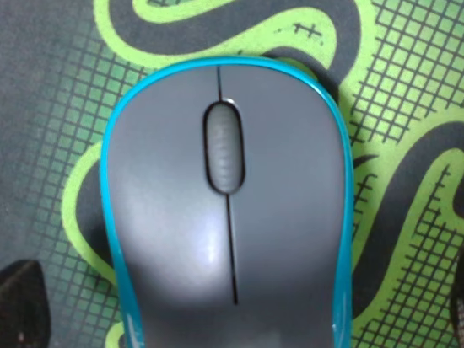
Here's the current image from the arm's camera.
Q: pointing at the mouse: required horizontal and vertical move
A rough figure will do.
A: 0 centimetres left, then 3 centimetres up.
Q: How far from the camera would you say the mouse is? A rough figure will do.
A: About 11 centimetres.
